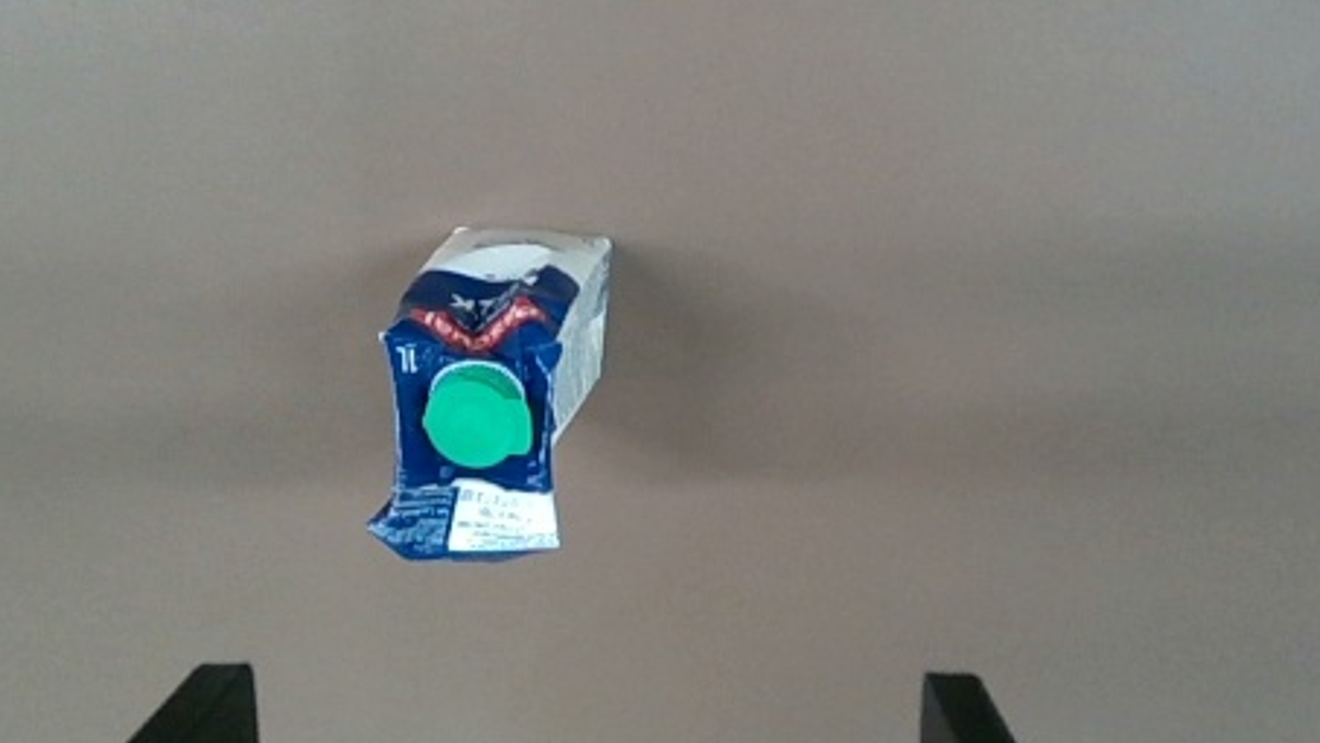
I'm wondering whether the green cap is less wide than 0.8 inches.
[A] No
[B] Yes
[A]
The green cap is how far from the camera?
[A] 14 inches
[B] 30 inches
[A]
